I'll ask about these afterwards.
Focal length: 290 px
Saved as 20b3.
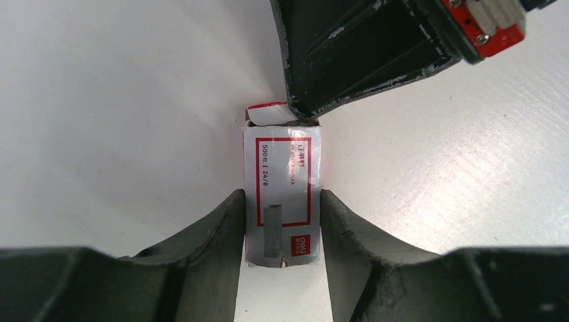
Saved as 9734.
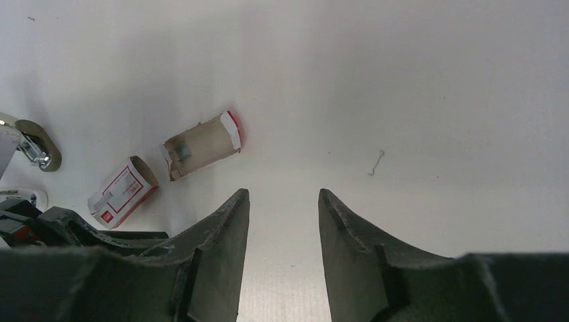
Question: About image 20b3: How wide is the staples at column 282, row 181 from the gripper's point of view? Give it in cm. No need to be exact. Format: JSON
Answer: {"result_cm": 3}

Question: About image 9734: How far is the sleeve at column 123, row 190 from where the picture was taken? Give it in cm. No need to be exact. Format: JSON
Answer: {"result_cm": 27}

